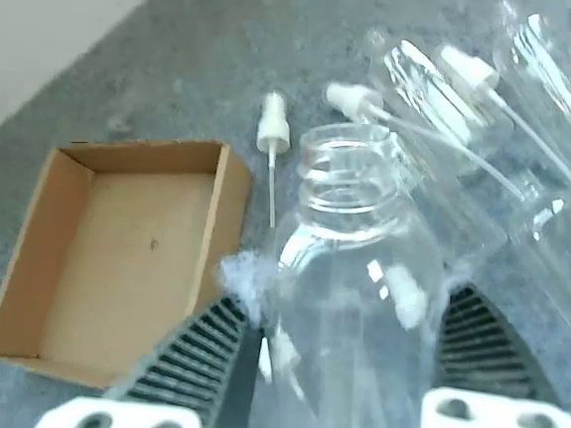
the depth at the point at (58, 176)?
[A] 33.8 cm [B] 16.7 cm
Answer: A
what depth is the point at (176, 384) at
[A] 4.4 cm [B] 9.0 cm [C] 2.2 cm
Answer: B
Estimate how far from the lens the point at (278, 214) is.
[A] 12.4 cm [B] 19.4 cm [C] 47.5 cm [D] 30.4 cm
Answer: D
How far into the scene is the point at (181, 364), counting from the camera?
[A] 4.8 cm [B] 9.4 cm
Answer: B
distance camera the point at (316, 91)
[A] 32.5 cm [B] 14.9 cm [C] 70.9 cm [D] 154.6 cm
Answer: A
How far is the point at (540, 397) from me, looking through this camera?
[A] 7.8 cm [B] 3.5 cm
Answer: A
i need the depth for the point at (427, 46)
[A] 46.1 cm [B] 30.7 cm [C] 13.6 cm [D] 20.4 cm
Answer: B
